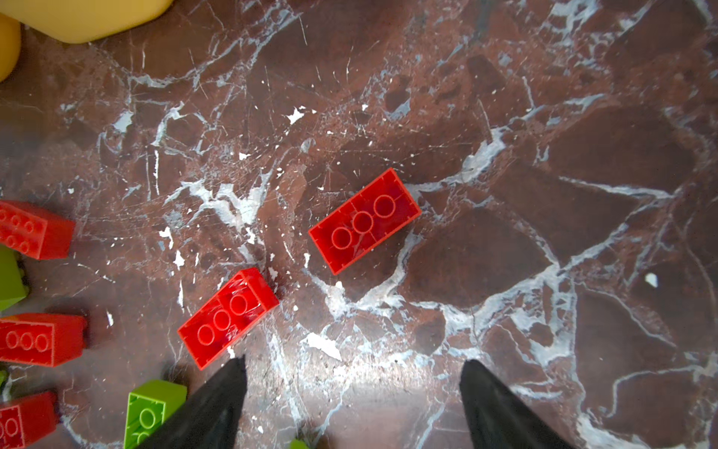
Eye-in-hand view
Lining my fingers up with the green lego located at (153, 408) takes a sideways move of 140 mm to the left.
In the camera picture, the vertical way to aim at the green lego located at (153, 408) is down.
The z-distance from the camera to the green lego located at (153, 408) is 184 mm.
